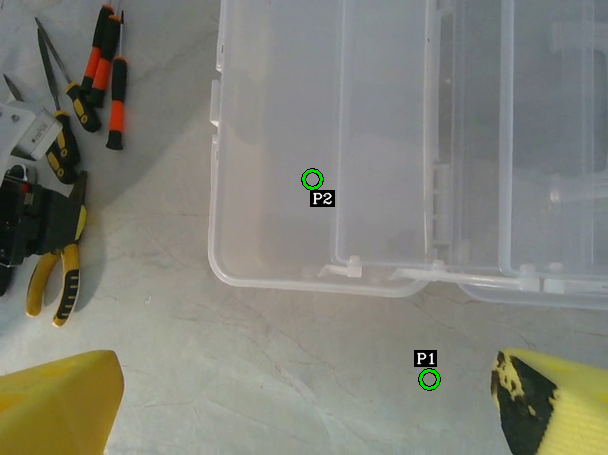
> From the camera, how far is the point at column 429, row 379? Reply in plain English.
The depth is 29.0cm.
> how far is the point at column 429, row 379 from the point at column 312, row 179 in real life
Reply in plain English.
Just about 18.7cm.
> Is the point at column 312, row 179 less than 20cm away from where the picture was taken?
no
